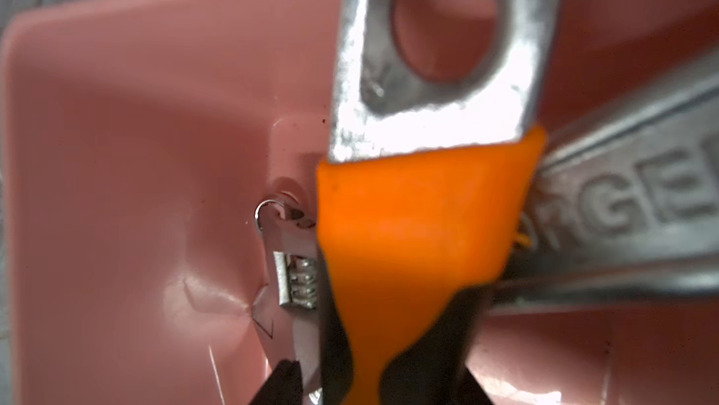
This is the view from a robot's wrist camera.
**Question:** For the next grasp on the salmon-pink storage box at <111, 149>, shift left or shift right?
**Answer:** Going by the photo, left.

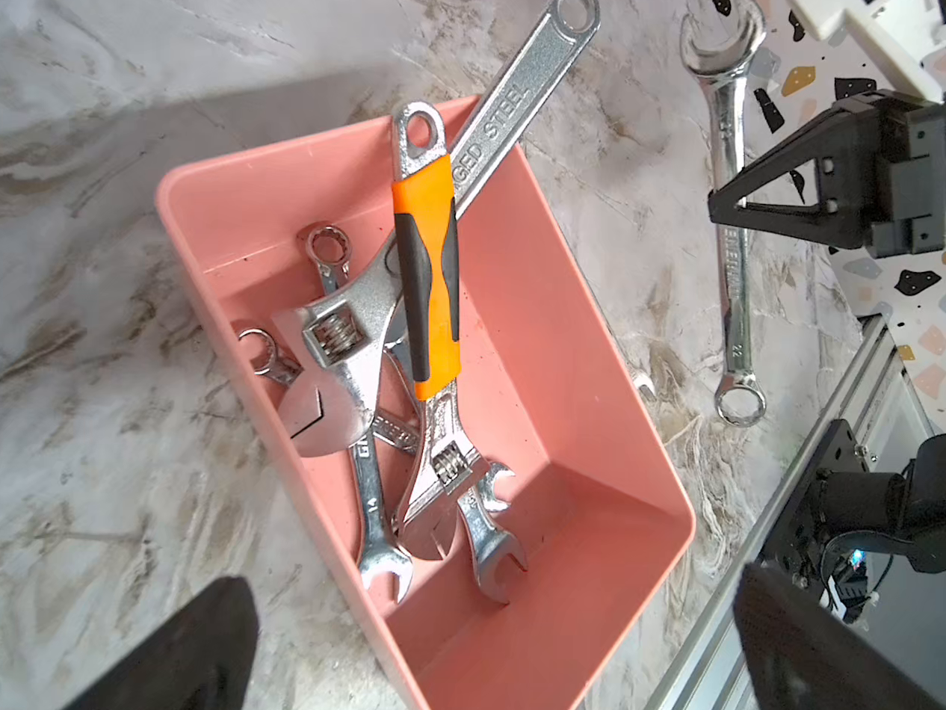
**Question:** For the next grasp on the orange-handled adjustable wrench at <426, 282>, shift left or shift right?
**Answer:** Going by the photo, left.

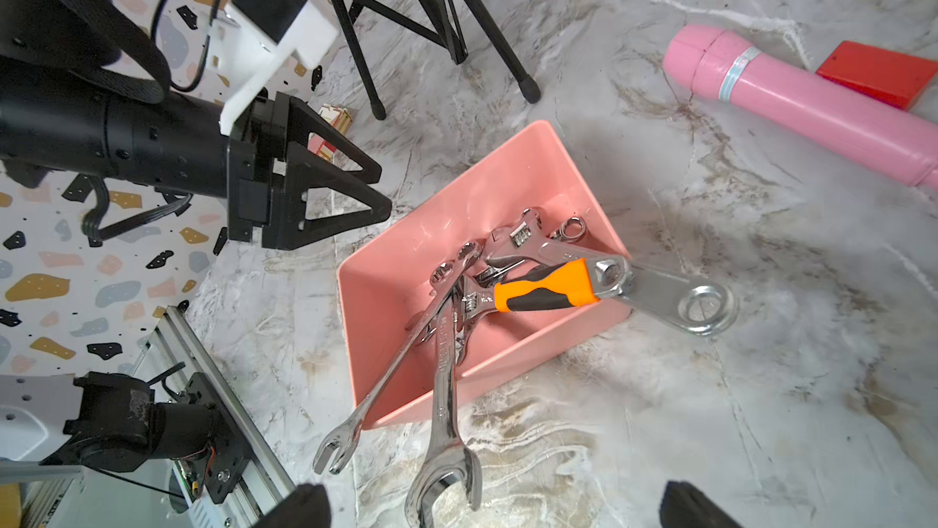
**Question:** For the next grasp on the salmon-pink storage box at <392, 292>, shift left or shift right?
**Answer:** Going by the photo, left.

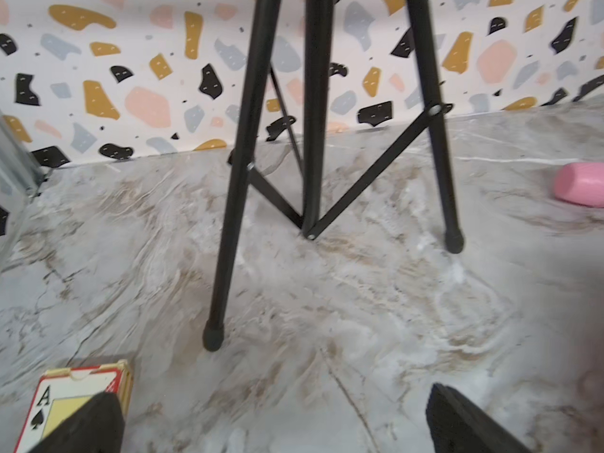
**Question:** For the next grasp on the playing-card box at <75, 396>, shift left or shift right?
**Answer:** Going by the photo, left.

